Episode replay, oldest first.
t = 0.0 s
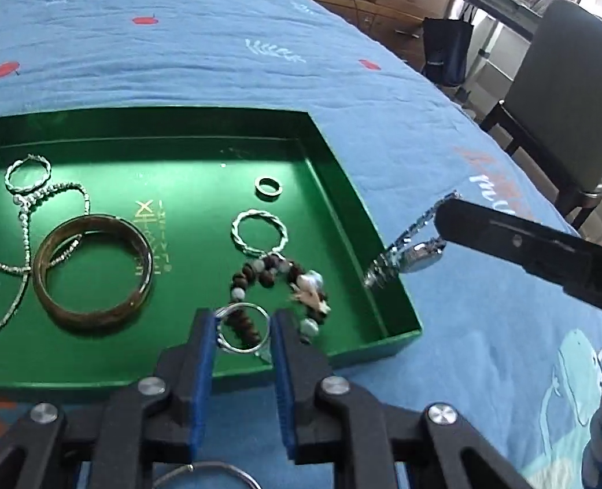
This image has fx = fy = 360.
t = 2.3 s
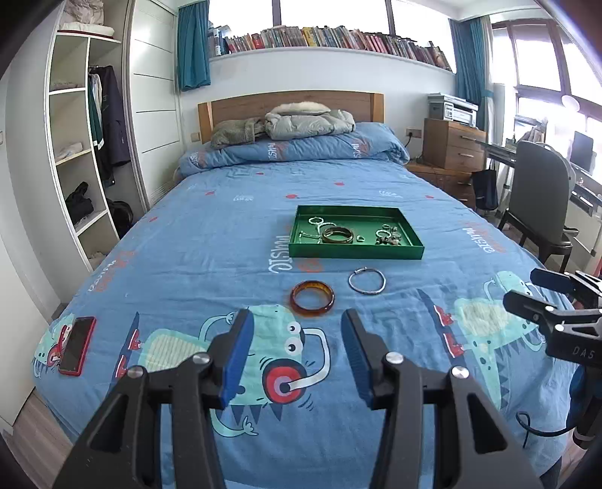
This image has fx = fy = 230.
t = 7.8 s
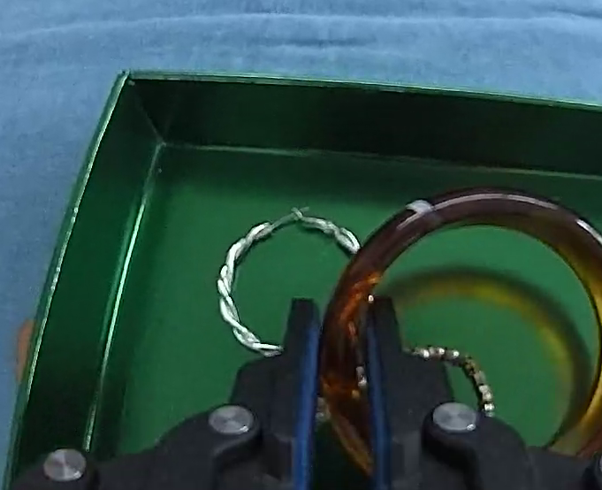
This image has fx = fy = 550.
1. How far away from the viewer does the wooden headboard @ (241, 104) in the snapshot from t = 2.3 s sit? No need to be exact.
The depth is 1578mm.
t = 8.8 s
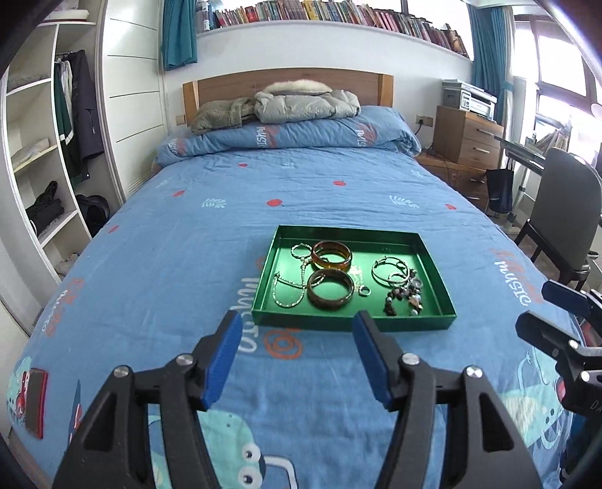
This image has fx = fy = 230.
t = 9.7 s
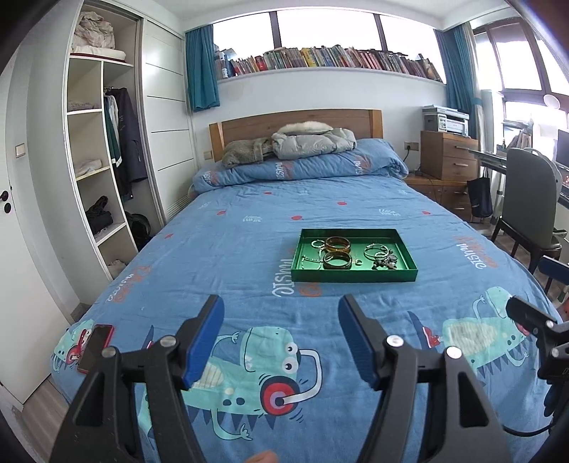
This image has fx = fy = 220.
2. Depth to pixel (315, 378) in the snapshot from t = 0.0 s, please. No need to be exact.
It's 88mm away.
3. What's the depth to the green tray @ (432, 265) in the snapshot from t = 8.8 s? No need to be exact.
Roughly 369mm.
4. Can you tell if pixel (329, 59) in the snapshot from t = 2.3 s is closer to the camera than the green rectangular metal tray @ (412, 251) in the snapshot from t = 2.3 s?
Nope
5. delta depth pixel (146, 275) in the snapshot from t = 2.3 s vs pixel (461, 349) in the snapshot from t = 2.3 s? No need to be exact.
Pixel (146, 275) in the snapshot from t = 2.3 s is 202mm farther back.
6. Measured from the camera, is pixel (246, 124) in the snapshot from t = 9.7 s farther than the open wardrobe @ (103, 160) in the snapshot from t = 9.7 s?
Yep
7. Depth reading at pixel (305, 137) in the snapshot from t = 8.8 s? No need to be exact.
I'd estimate 1123mm.
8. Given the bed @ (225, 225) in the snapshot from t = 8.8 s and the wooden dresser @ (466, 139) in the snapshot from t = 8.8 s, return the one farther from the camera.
I think the wooden dresser.
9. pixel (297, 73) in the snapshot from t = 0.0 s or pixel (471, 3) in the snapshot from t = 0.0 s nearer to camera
Looks like pixel (297, 73) in the snapshot from t = 0.0 s.
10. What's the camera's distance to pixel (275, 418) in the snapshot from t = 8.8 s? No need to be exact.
Maybe 218mm.
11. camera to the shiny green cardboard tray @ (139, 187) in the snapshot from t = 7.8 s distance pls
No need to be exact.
Approximately 152mm.
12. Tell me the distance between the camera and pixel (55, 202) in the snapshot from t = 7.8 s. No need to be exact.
It's roughly 163mm from the lens.
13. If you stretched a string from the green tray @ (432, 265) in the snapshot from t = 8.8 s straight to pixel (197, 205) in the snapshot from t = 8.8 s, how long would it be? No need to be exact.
roughly 637mm
